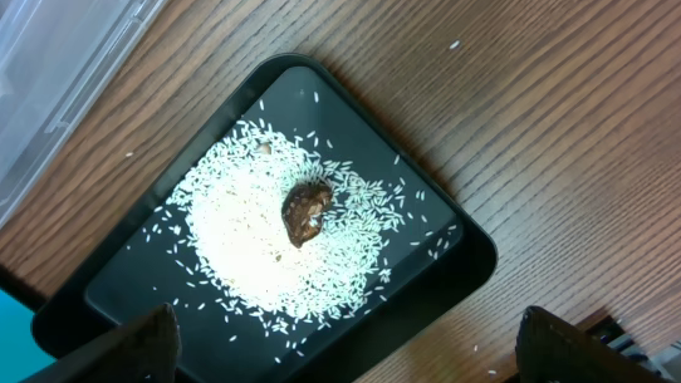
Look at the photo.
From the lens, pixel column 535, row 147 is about 27 cm away.
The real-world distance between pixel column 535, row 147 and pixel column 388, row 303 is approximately 15 cm.
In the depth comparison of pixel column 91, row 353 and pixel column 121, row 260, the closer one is pixel column 91, row 353.
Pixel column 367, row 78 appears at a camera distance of 25 cm.
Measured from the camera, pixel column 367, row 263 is 30 cm away.
